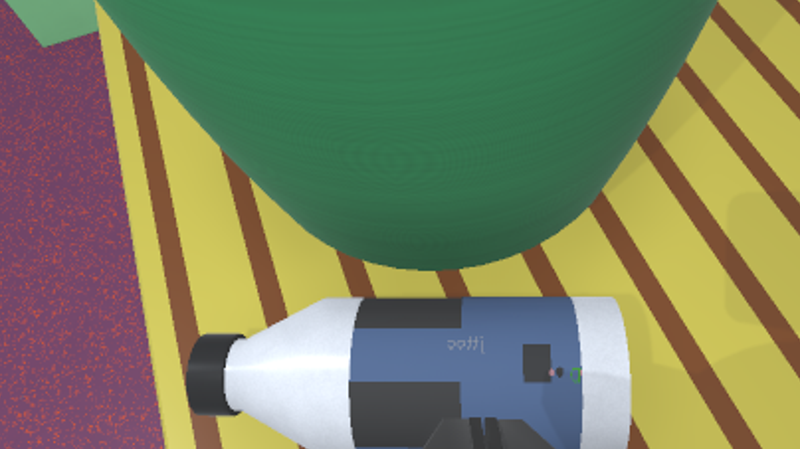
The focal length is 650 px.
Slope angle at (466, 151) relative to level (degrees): 83
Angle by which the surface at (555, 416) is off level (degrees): 44
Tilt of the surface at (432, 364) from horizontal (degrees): 10
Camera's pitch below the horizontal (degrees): 59
